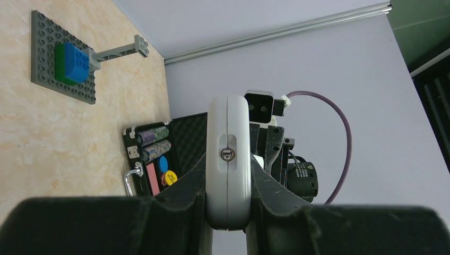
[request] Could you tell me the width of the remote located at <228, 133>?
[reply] 17 millimetres
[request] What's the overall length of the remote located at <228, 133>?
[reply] 54 millimetres
